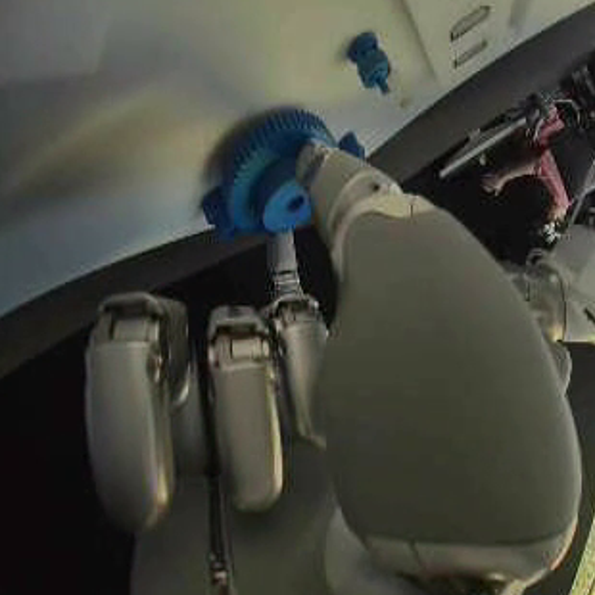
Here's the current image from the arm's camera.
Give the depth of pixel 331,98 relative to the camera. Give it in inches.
roughly 5 in
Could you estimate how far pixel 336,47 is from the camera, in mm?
roughly 83 mm
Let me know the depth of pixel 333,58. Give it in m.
roughly 0.09 m
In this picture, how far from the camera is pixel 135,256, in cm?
roughly 15 cm
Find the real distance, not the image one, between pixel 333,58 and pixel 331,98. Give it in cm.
roughly 3 cm
